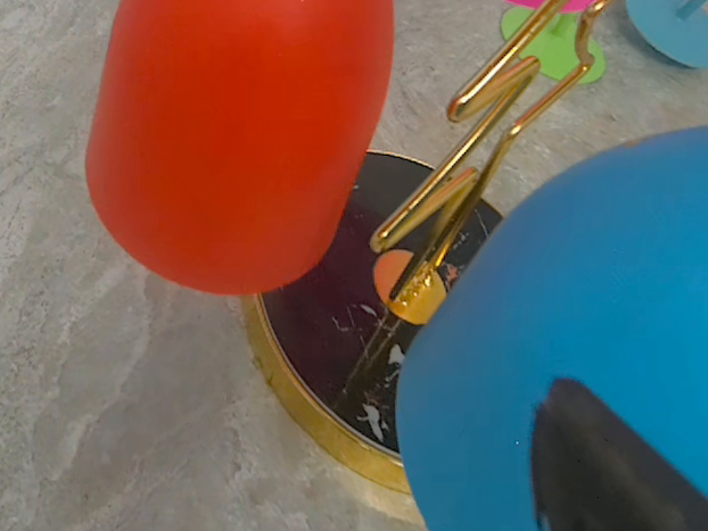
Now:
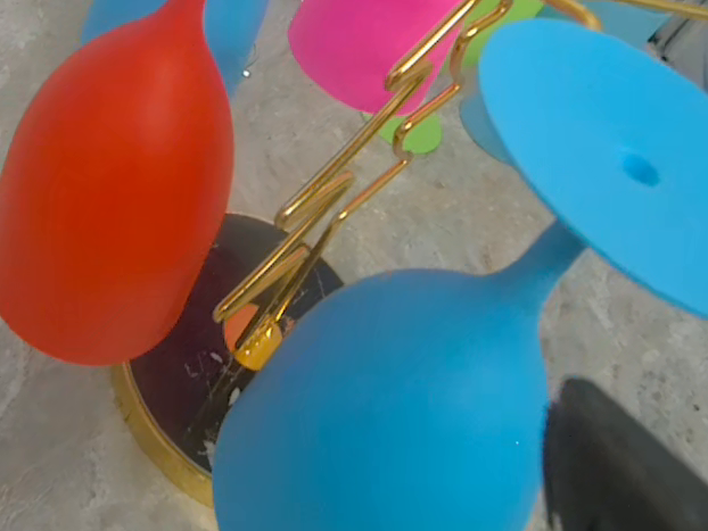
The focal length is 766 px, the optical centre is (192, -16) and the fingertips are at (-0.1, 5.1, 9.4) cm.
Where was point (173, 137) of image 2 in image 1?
out of view
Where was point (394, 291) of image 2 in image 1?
[653, 153]
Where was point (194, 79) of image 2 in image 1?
out of view
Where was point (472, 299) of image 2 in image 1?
out of view
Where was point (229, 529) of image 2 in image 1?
[421, 492]
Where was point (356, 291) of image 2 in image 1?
[589, 164]
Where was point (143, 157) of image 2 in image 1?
[279, 12]
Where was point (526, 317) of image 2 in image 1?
out of view
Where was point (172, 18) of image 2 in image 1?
out of view
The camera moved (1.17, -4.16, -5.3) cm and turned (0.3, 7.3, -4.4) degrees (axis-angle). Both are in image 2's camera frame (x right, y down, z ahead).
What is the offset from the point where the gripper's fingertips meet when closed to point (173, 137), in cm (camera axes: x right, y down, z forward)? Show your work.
In image 1: out of view, so can't triangulate
Depth ≈ 23.4 cm
Right of the camera ≈ -0.6 cm
Down from the camera ≈ 4.4 cm
From the fingertips = (right, down, depth) − fingertips = (-0.6, 4.4, 23.4) − (-0.1, 5.1, 9.4) = (-0.5, -0.7, 14.0) cm
Between the fingers? no
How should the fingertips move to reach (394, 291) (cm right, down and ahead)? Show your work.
In image 1: (653, 153)
Lens distortion: small
Corrected for the turn = (653, 153) rotated by (-0.3, -7.3, 4.4) degrees = (516, 176)
Parallax in x = 516 − 394 = 122 px
Pixels from centre = 516 − 192 = 324 px
Depth = (focal length × move right − pixels from centre × move ahead) ÷ parallax = (766 × 1.17 − 324 × (-5.3)) ÷ 122 = (896.22 − (-1717.2)) ÷ 122 = 2613.42 ÷ 122 = 21.4 cm
Right of the camera ≈ 5.7 cm
Down from the camera ≈ 8.1 cm
From the fingertips = (right, down, depth) − fingertips = (5.7, 8.1, 21.4) − (-0.1, 5.1, 9.4) = (5.8, 3.0, 12.0) cm
Between the fingers? no
